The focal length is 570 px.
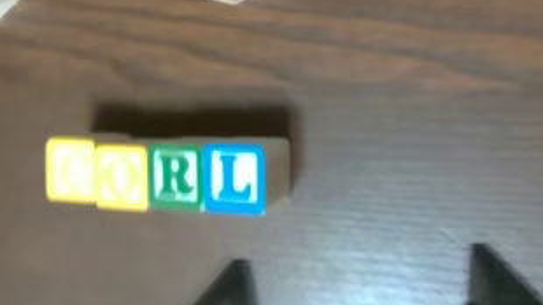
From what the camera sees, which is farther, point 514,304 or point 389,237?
point 389,237

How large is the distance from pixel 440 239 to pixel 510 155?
50mm

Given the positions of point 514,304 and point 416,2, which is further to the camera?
point 416,2

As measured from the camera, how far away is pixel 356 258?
275 mm

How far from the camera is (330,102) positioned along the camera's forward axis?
270 millimetres

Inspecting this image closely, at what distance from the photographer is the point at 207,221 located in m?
0.306

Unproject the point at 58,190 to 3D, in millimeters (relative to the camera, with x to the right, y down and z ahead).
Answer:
(-105, 18, 303)

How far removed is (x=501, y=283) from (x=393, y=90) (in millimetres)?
187

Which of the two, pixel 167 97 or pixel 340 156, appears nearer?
pixel 340 156

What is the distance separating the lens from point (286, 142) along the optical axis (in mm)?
278

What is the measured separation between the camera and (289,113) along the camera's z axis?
0.279 metres

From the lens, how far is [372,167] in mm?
266

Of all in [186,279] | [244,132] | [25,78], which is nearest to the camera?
[244,132]

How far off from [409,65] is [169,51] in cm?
12.7

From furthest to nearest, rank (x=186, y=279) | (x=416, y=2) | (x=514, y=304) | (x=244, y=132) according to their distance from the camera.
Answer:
(x=186, y=279) → (x=244, y=132) → (x=416, y=2) → (x=514, y=304)

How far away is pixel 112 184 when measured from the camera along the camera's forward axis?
289 millimetres

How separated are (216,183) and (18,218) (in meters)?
0.154

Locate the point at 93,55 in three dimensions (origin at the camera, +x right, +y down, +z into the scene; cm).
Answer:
(-9.6, -5.4, 32.1)

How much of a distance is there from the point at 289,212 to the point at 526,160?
115mm

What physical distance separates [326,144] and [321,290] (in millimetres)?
71

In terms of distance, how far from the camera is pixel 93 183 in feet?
0.961

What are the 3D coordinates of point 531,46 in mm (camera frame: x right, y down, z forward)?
(112, -45, 229)

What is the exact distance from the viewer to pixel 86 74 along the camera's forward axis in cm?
32.5
